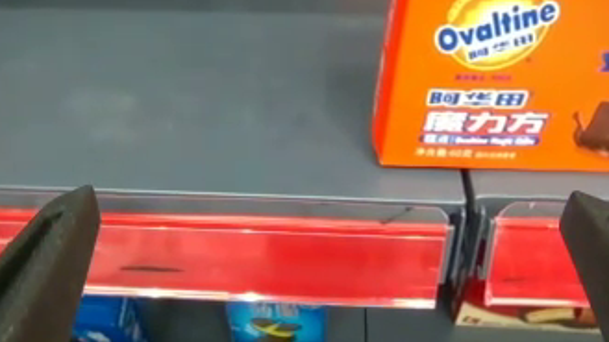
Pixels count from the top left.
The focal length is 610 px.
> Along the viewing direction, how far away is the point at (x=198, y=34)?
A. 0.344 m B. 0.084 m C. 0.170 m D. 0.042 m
A
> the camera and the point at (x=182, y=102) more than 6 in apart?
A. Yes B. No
A
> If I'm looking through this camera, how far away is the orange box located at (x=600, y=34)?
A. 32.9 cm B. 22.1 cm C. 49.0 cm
B
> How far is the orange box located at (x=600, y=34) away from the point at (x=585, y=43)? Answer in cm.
0.5 cm
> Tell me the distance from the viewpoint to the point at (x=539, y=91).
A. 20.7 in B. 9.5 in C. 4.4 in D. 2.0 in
B
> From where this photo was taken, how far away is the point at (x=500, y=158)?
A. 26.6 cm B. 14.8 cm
A
